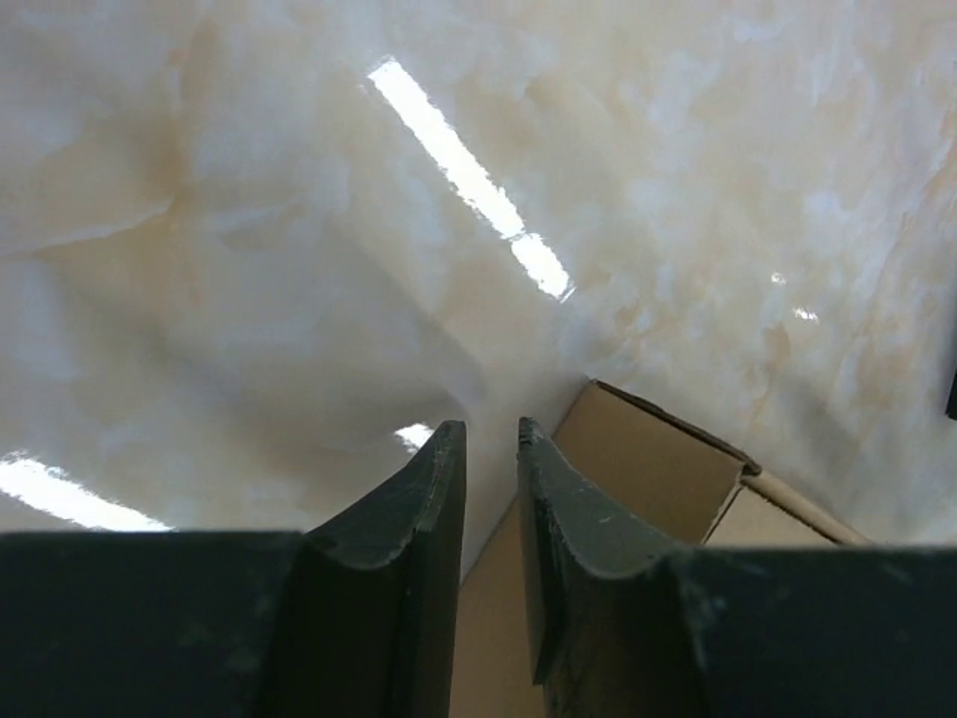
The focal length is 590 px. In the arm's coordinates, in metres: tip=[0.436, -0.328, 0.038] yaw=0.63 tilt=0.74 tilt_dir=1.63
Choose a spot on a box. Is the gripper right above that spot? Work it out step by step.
Box: at (696, 486)
Going straight down, the gripper lands at: (464, 414)
Gap right in the picture ≈ 0.036 m
Gap up in the picture ≈ -0.007 m
Picture right, in the arm's axes = (cos(yaw), sin(yaw)) = (cos(0.63), sin(0.63)) = (0.808, 0.589)
Picture up, in the arm's axes = (-sin(yaw), cos(yaw)) = (-0.589, 0.808)
Move = gap right · picture right + gap up · picture up = 0.036 · (0.808, 0.589) + (-0.007) · (-0.589, 0.808) = (0.033, 0.016) m
Target = tip + move = (0.436, -0.328) + (0.033, 0.016) = (0.469, -0.312) m
Length of the move = √(0.033² + 0.016²) = 0.037 m
Lined up (within 0.02 m)? 0.037 ≥ 0.02, so no
